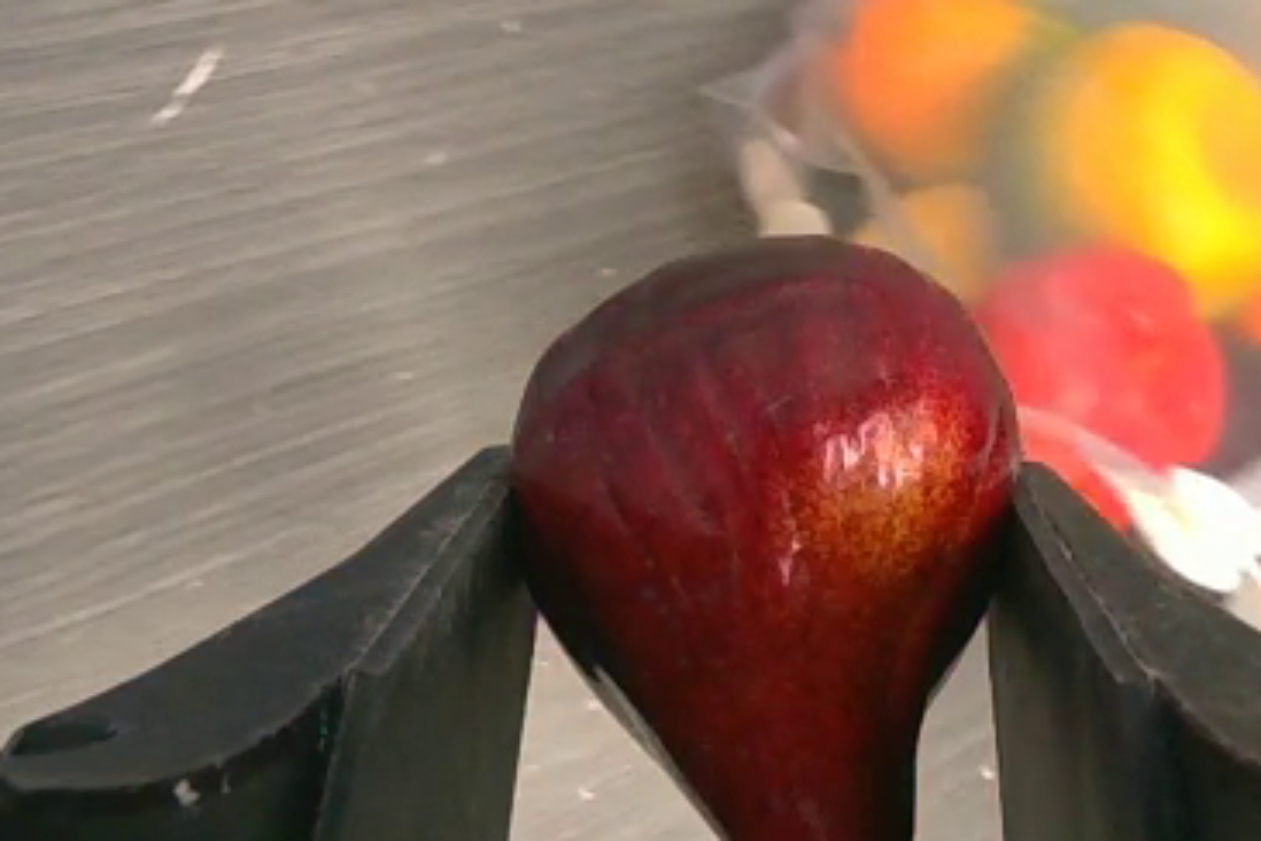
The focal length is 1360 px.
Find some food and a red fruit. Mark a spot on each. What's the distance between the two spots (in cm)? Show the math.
Food: pixel (1149, 143), depth: about 30.4 cm
Red fruit: pixel (763, 463), depth: about 11.4 cm
Gap in the image plane: about 10.1 cm
Depth gap = 30.4 - 11.4 = 19.0 cm
Distance = sqrt(gap in the image plane^2 + depth gap^2) = sqrt(10.1^2 + 19.0^2) = 21.5 cm
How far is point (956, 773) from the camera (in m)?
0.403
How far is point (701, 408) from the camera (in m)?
0.117
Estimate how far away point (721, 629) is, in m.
0.114
